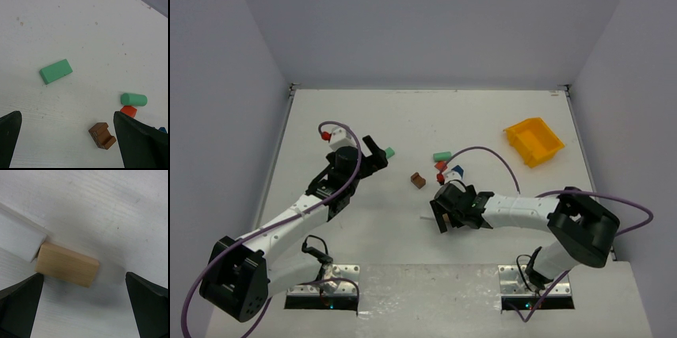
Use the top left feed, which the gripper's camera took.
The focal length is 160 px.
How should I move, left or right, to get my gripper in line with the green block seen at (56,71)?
From what I can see, left.
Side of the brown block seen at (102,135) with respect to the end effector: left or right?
Looks like right.
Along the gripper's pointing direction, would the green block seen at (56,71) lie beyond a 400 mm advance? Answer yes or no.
No
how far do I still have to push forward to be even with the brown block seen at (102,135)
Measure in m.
Still 0.064 m.
